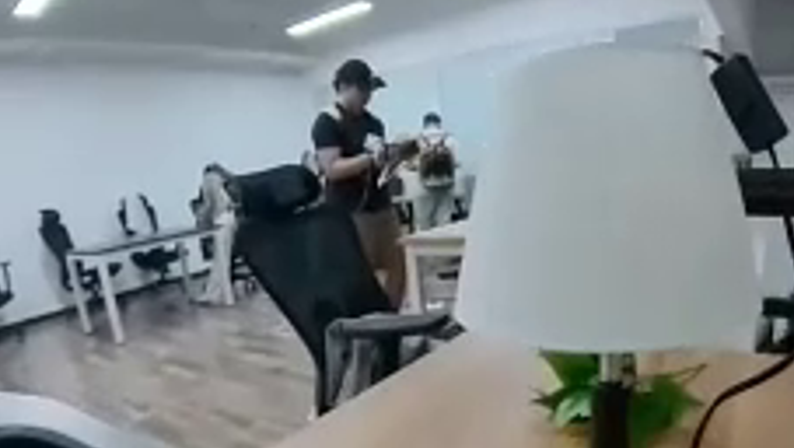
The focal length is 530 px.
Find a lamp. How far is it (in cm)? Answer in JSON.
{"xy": [613, 215], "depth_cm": 28.7}
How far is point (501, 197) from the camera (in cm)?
33.0
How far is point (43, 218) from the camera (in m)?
4.95
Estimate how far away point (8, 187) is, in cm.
472.1
